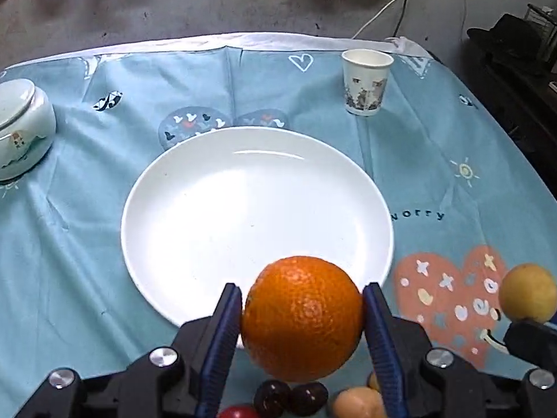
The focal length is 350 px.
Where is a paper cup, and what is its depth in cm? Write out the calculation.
Location: (367, 82)
Edge pixels: (343, 82), (387, 82)
Apparent size = 387 − 343 = 44 px
True size ≈ 6.0 cm
Distance from the camera = focal length × true size ÷ apparent size = 350 × 6.0 ÷ 44 = 47.7 cm
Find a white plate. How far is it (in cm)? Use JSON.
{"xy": [209, 204], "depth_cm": 35.1}
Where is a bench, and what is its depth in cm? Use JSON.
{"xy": [43, 273], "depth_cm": 26.8}
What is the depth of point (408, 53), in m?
0.63
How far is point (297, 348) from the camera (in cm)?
10.3
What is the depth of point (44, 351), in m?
0.22
